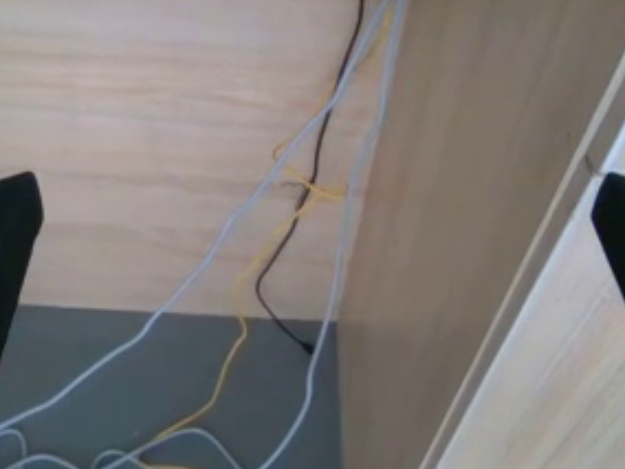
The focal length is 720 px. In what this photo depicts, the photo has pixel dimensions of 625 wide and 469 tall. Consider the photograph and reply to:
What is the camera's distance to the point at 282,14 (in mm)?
902

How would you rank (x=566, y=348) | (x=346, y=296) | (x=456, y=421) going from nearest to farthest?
(x=566, y=348) → (x=456, y=421) → (x=346, y=296)

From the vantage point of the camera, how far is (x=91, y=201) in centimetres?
113.1

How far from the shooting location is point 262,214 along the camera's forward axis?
3.784 feet

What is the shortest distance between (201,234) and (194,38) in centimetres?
36.0

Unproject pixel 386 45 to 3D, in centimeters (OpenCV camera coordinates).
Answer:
(9.1, -23.2, 91.2)

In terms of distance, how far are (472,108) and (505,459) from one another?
30.7 centimetres

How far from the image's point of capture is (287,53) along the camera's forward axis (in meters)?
0.94

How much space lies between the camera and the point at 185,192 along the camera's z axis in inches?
44.03

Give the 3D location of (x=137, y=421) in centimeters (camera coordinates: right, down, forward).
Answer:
(-28.5, 30.7, 119.8)

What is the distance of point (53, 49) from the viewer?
936 mm

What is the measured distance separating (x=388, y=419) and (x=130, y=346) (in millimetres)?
571

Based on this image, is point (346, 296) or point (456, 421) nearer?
point (456, 421)

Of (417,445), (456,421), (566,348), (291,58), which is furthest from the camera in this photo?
(291,58)

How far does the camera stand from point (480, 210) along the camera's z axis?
0.60 meters

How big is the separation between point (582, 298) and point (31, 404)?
0.98 m

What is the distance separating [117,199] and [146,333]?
0.28 meters

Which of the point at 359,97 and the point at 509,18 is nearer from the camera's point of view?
the point at 509,18

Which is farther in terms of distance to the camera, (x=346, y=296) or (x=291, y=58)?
(x=346, y=296)

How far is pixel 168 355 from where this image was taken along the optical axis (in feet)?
4.19

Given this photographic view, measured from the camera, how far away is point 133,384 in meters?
1.24

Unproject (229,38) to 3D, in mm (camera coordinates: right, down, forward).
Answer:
(-103, -246, 926)

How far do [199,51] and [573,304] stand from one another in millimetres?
606
